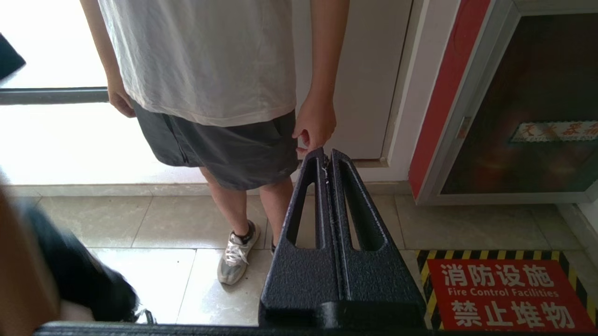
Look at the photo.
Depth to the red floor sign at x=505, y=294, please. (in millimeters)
1132
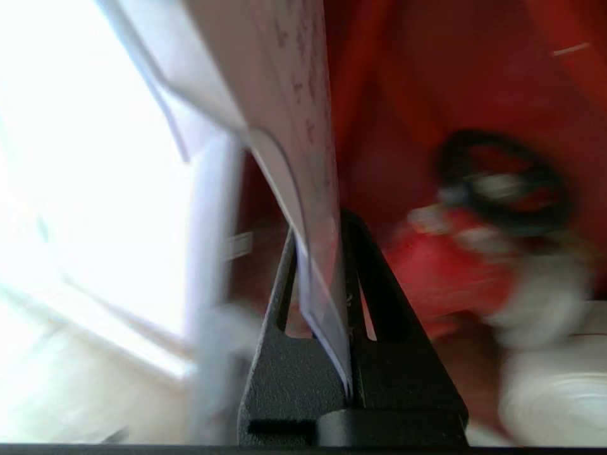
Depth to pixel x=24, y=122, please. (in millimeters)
858
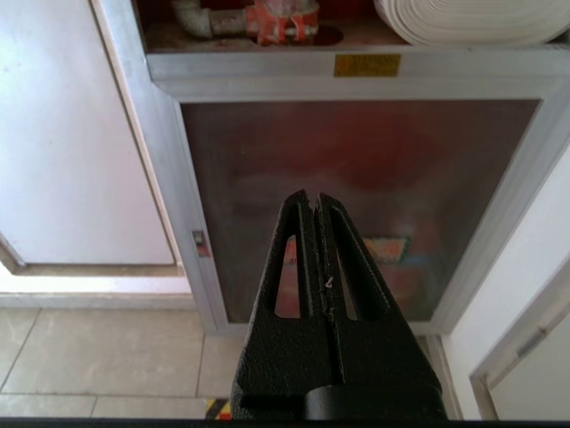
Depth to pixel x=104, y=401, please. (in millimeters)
1134
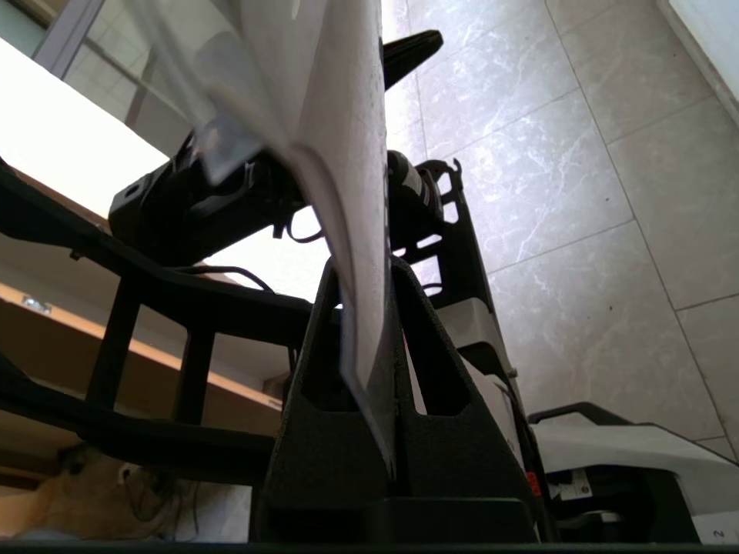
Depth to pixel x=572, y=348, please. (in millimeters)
1383
